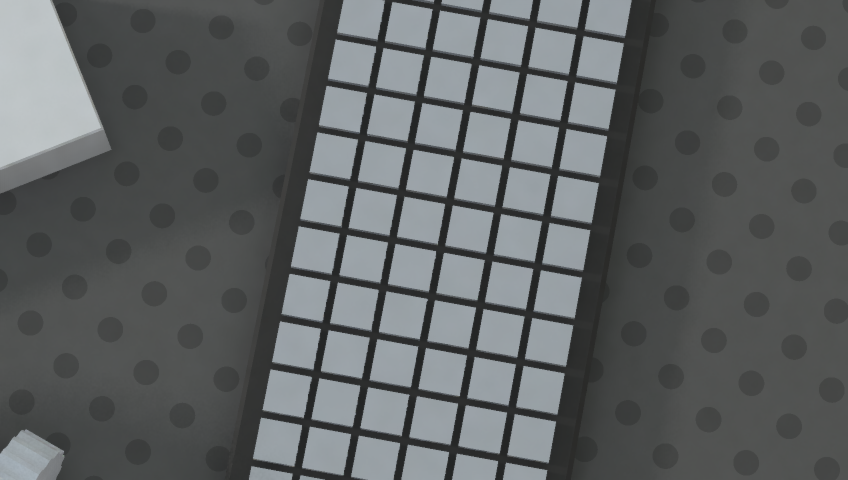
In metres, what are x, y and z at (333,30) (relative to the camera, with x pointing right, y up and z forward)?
(-0.035, 0.082, 1.339)

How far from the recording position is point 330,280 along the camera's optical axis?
131.8cm

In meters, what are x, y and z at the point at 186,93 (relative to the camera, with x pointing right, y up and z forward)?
(-0.094, 0.058, 1.348)

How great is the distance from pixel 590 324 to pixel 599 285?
1.6 centimetres

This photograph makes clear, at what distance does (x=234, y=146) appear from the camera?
1.343 meters

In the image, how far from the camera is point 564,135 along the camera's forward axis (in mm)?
1330

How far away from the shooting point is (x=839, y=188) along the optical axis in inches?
52.76

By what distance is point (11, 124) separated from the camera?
1309mm

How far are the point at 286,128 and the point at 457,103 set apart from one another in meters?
0.069

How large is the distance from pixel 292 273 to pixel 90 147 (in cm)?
9.3

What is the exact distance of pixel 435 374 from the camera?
1307mm

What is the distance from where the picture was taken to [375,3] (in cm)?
133.8

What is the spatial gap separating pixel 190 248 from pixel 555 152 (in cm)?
14.7

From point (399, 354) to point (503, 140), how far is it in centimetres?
9.4

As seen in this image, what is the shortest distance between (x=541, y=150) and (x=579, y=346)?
7.8 cm

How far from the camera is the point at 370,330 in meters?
1.311

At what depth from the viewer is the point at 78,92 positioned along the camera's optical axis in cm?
131.2

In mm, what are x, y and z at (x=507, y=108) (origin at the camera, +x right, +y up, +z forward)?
(32, 51, 1329)
